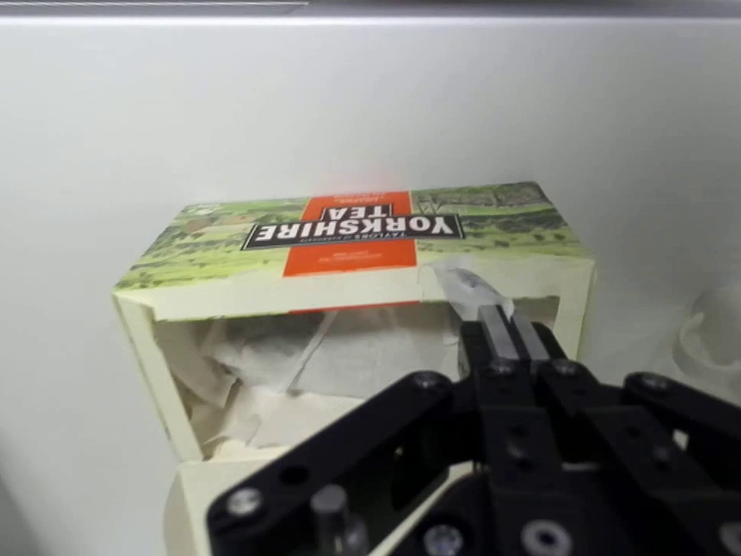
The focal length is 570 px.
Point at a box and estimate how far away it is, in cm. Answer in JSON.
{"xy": [256, 265], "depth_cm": 29.1}
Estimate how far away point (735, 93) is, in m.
0.362
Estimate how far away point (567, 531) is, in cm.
7.6
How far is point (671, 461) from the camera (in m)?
0.094
